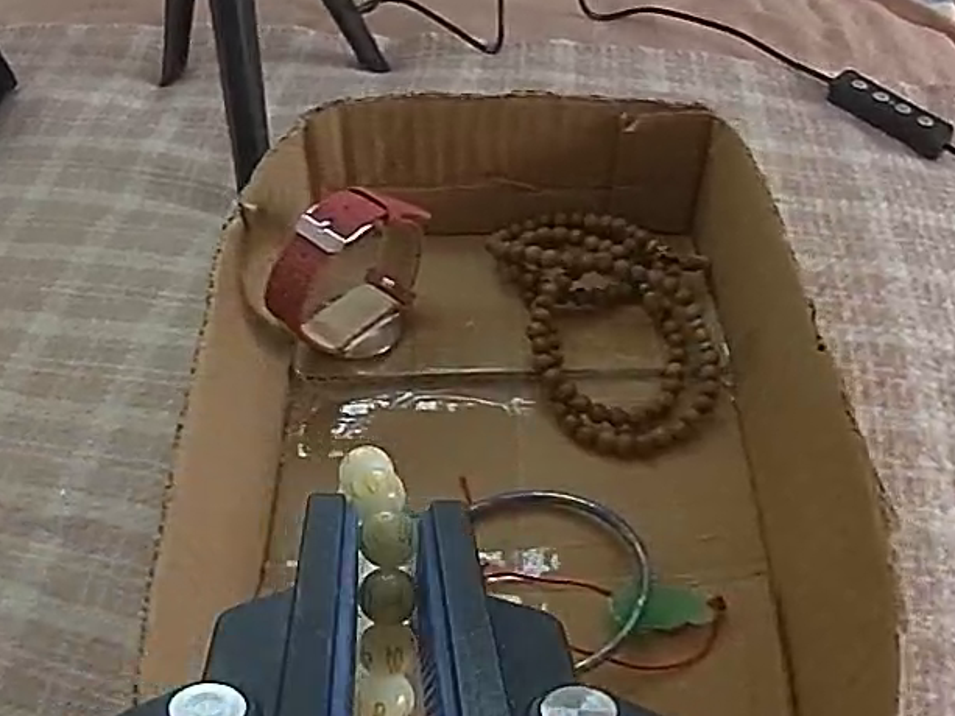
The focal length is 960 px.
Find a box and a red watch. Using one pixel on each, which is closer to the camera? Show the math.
Box: at (764, 508), depth ≈ 27.5 cm
Red watch: at (340, 282), depth ≈ 31.4 cm
Depths: 27.5 < 31.4
Closer: box
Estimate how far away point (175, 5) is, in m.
0.466
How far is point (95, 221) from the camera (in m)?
0.419
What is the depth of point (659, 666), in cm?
23.9
